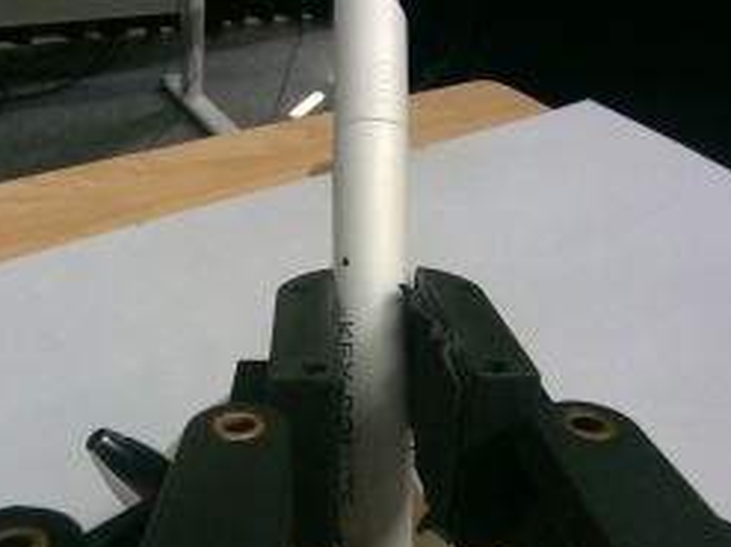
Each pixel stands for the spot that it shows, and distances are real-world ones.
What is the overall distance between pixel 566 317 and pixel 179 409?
0.192m

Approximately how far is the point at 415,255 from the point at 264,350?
0.108m

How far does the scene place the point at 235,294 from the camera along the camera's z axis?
0.950 ft

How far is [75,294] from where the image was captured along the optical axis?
27.0 cm

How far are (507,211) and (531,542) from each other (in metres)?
0.333

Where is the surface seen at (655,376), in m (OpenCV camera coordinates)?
(0.131, 0.047, 0.301)

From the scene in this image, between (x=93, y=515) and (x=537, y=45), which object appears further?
(x=537, y=45)

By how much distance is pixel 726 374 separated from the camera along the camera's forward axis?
312mm

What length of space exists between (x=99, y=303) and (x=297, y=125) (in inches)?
9.82

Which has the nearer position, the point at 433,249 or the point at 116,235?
the point at 116,235

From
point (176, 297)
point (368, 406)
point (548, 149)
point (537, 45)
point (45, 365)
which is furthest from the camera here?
point (537, 45)

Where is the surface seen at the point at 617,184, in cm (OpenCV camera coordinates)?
(16.7, -5.9, 44.6)

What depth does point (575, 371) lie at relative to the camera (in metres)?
0.294

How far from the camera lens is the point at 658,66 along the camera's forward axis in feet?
3.075

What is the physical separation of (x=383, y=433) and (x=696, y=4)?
3.168 feet

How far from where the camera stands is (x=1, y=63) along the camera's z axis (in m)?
1.808

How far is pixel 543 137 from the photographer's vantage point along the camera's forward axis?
48.6 centimetres

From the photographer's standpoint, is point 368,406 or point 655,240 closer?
point 368,406

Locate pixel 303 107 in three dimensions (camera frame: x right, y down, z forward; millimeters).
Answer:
(-192, -499, 1961)

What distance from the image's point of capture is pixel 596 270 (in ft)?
1.180

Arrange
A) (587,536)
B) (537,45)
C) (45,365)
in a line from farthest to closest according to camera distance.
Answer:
(537,45)
(45,365)
(587,536)

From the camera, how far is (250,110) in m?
1.879

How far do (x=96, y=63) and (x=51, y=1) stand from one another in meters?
0.461
